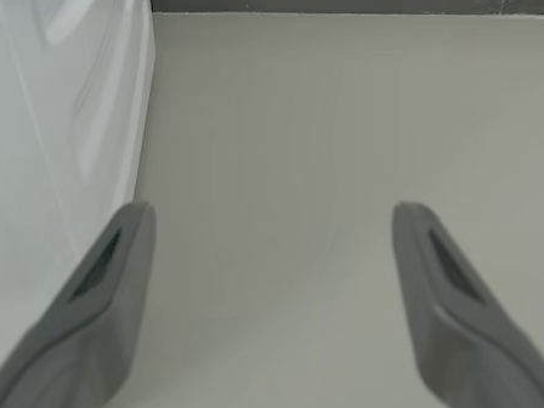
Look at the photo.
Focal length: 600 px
Out of point <26, 228> and point <179, 361>, which is closer in? Answer: Point <26, 228>, it seems.
Taking depth into account, what's the distance between point <21, 170> and point <26, 228>? Answer: Estimated: 3.0 centimeters.
Camera-to-point <499, 136> range? Answer: Roughly 71.0 centimeters.
